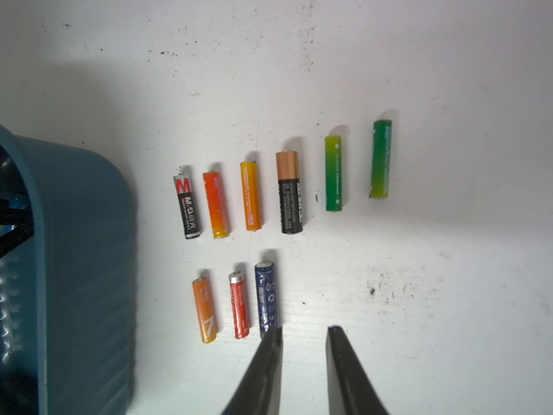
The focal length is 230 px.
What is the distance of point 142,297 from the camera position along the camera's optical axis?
0.197 metres

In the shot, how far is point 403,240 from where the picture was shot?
139 millimetres

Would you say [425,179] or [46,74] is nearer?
[425,179]

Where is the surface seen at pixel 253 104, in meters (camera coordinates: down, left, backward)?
(-0.063, 0.015, -0.157)

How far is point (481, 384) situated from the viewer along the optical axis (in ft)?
0.443

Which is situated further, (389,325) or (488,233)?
(389,325)

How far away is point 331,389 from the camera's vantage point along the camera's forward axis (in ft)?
0.278

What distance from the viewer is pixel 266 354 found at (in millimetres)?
79

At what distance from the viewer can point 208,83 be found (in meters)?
0.164

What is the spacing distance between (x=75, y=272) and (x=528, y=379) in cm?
26.5

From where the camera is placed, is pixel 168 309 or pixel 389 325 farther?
pixel 168 309

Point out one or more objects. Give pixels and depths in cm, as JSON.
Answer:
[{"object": "white worktop", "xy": [470, 288], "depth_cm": 13.1}, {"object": "dark teal plastic storage box", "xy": [83, 251], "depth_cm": 13.7}]

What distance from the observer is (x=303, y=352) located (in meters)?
0.165

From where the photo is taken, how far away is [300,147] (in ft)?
0.494

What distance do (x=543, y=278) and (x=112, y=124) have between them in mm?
300

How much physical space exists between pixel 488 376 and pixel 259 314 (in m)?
0.149

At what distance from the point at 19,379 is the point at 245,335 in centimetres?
22.2

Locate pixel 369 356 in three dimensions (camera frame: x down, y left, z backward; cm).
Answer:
(9.3, -6.3, -15.2)
